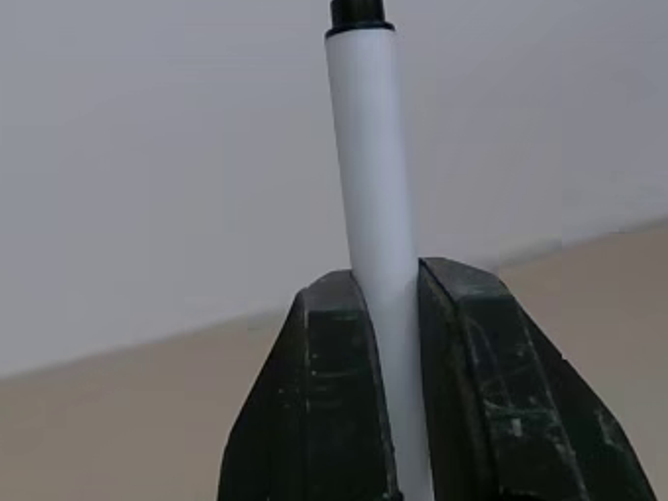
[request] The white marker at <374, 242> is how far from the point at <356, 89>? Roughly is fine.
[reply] Around 0.02 m
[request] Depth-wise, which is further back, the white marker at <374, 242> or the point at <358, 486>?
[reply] The white marker at <374, 242>
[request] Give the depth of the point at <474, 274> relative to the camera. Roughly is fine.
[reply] Around 0.09 m
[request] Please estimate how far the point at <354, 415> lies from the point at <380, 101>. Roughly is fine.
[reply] Around 0.04 m
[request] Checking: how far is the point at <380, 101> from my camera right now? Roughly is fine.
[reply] Around 0.09 m
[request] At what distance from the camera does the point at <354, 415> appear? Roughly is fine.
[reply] Around 0.07 m
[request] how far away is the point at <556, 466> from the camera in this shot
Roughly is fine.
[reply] Around 0.06 m
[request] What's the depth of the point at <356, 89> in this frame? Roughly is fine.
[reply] Around 0.09 m
